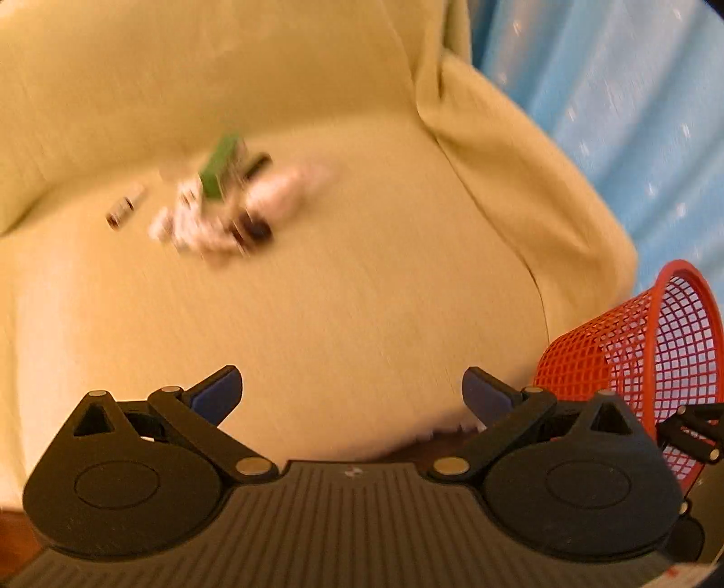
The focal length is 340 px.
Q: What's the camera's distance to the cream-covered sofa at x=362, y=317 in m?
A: 0.445 m
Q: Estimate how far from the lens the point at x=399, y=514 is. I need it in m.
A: 0.050 m
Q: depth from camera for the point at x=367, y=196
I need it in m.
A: 0.544 m
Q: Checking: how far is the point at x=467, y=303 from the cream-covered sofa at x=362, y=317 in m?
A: 0.154 m
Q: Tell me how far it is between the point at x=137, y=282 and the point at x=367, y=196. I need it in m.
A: 0.388 m
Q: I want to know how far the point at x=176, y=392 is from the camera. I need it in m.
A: 0.093 m
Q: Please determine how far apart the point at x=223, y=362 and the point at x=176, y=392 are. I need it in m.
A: 0.329 m
